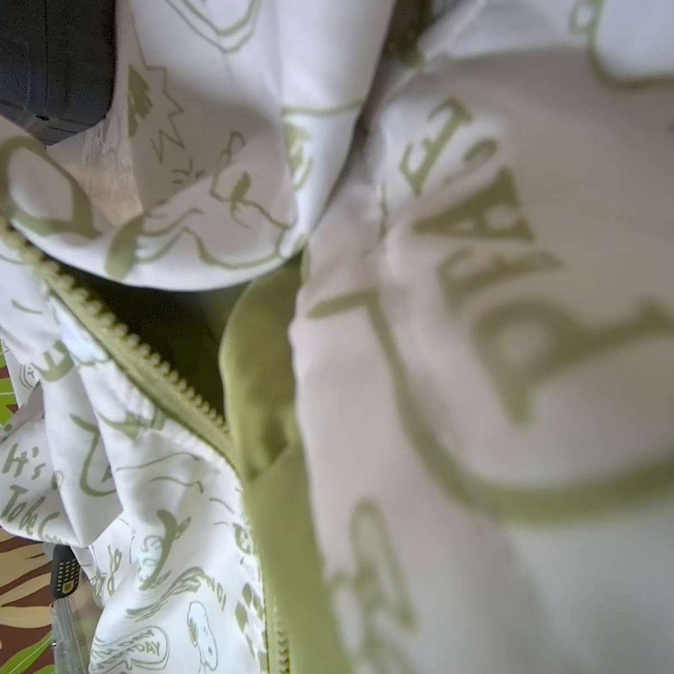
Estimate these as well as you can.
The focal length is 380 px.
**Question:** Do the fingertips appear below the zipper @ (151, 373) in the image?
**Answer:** Yes.

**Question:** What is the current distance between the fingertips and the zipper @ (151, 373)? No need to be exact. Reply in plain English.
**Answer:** Distance from the claw tips to the zipper @ (151, 373) is estimated at 7 cm.

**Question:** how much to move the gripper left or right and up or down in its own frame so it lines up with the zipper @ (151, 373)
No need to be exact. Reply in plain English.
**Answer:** The alignment correction needed for the zipper @ (151, 373) in the gripper frame is 6 cm left and 4 cm up.

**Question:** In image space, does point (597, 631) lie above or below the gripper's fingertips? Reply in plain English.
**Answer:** In the 2D image, point (597, 631) is below the gripper's fingertips.

